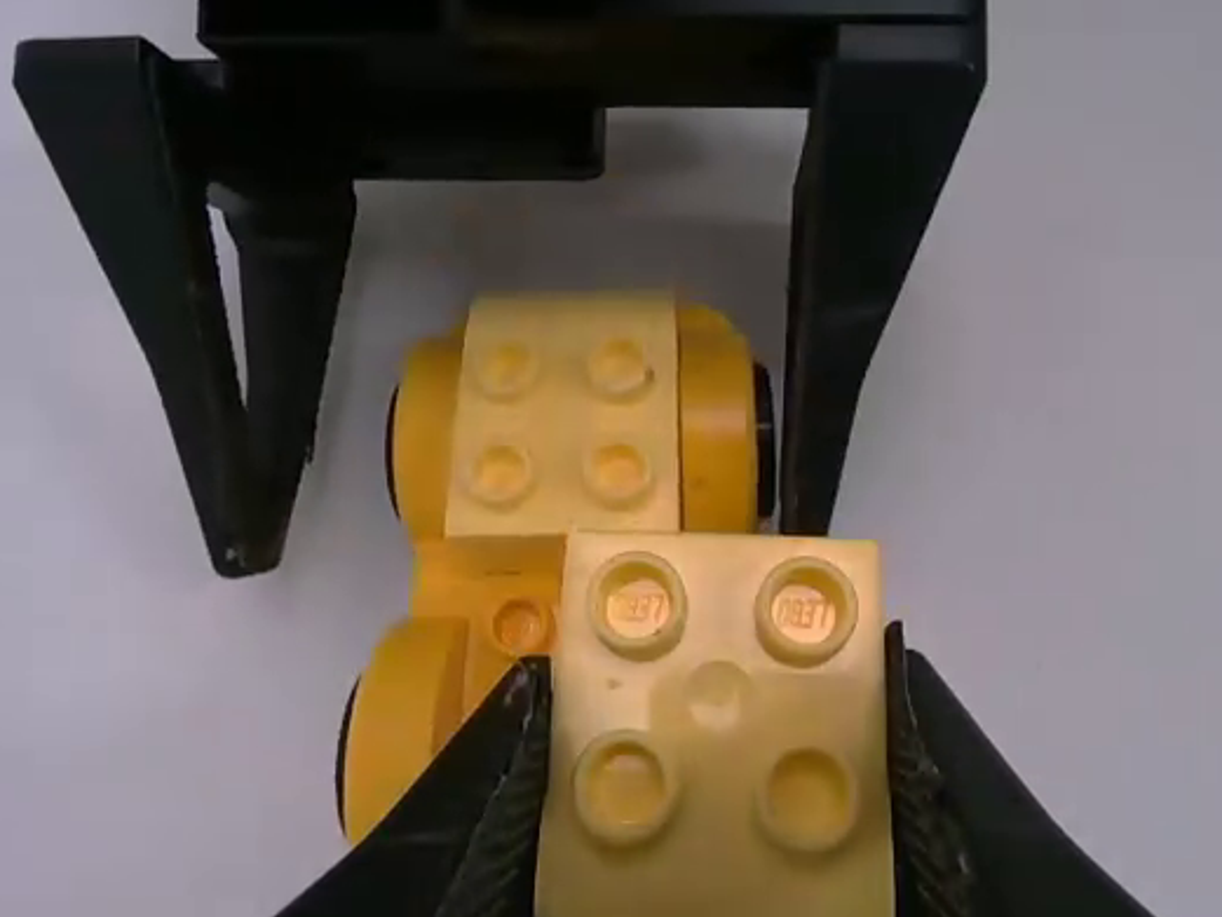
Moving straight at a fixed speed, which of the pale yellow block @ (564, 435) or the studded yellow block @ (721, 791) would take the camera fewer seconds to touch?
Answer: The studded yellow block.
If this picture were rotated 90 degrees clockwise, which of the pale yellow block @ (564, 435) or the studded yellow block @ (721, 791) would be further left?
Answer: The studded yellow block.
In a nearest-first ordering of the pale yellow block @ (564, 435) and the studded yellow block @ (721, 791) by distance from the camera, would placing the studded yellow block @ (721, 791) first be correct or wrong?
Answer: Correct.
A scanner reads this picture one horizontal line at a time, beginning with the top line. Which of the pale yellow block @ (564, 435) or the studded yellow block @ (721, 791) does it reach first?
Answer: The pale yellow block.
